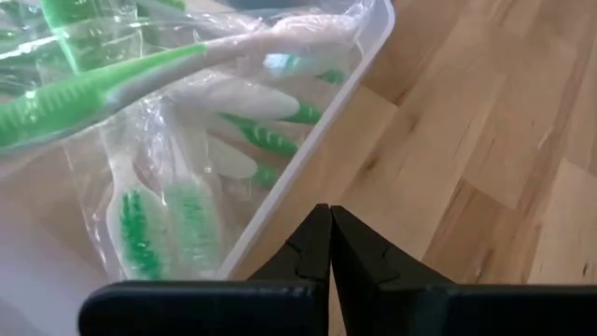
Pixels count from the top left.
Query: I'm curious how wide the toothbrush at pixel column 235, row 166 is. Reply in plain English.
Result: roughly 1.2 cm
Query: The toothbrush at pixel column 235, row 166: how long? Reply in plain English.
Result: close to 3.0 cm
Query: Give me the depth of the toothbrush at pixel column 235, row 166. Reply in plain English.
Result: 13.0 cm or so.
